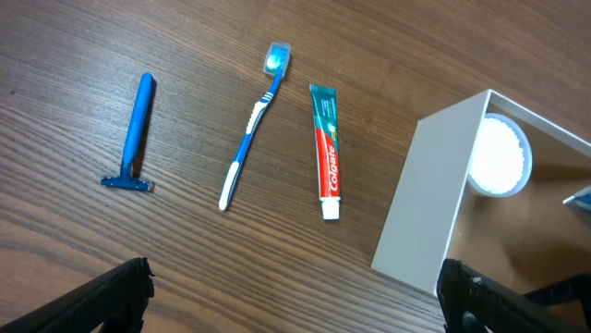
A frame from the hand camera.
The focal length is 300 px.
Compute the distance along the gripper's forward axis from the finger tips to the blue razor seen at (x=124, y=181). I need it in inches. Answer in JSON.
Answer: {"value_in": 6.6}
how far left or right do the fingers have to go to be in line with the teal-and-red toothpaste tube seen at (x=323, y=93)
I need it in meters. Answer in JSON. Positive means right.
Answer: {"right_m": 0.030}
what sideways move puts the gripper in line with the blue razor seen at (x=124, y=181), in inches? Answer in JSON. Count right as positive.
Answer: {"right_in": -6.1}
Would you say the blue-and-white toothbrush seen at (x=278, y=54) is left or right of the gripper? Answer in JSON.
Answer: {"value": "left"}
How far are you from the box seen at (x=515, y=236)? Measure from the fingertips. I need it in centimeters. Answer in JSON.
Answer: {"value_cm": 38.9}
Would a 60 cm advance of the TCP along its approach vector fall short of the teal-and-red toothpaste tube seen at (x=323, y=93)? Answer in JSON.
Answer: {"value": false}
